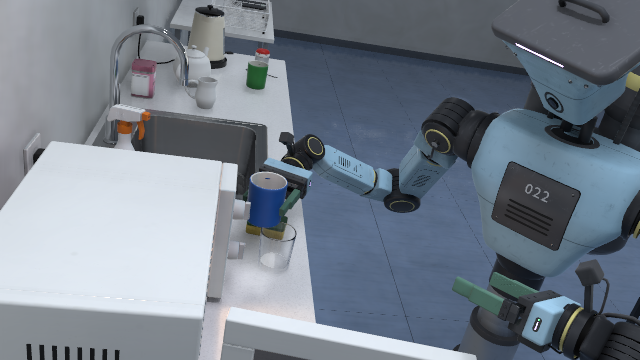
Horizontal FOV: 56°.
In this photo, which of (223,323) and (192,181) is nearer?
(192,181)

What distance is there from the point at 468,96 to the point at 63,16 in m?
4.99

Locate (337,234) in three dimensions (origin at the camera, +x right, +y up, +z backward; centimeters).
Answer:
(9.5, -29.5, -324.3)

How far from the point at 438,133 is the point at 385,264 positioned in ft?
6.28

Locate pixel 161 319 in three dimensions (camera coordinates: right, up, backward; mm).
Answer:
(-207, -182, -783)

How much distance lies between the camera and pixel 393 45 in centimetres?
674.1

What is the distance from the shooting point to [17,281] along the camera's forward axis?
785 mm

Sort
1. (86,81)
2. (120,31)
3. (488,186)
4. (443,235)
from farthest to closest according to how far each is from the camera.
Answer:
(443,235) → (120,31) → (86,81) → (488,186)

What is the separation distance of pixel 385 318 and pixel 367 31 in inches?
179.38

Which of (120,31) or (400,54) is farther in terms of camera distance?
(400,54)

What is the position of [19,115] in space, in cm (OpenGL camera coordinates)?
(-58.4, 12.5, -116.3)

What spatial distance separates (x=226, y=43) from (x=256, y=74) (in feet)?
12.70

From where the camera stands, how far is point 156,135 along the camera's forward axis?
6.573ft

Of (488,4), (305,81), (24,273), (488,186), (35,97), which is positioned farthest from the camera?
(488,4)

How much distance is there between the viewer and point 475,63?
6916 millimetres

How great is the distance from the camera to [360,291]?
9.308 feet

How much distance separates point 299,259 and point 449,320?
157.4 centimetres

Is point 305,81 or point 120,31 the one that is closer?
point 120,31

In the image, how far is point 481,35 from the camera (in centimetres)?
677.5

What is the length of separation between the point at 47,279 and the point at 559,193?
33.42 inches

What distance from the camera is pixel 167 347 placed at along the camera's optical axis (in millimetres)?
807

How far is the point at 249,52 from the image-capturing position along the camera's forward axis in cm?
588.0

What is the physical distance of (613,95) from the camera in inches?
40.58
